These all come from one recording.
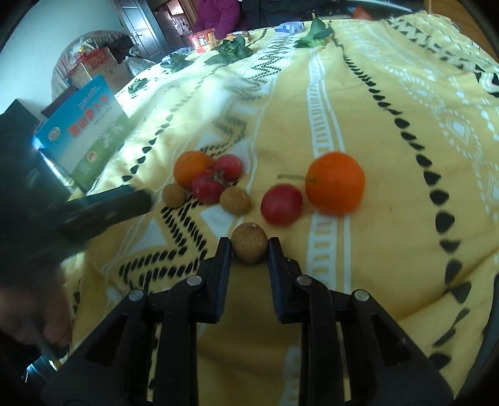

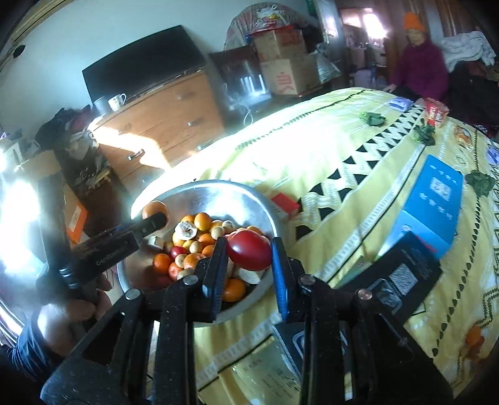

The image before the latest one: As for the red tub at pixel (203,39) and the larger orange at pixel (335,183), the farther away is the red tub.
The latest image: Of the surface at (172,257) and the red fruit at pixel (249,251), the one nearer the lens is the red fruit at pixel (249,251).
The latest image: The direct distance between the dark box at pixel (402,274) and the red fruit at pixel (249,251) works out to 6.0 in.
